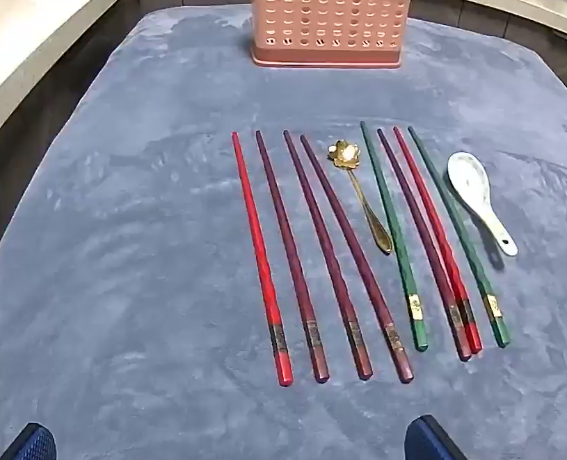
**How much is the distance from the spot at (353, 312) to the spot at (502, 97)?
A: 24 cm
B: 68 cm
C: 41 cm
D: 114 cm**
C

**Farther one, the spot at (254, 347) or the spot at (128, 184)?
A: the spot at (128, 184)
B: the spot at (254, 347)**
A

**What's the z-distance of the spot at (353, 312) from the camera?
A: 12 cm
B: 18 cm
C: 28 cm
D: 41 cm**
C

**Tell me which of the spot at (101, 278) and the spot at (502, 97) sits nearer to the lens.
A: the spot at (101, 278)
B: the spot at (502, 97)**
A

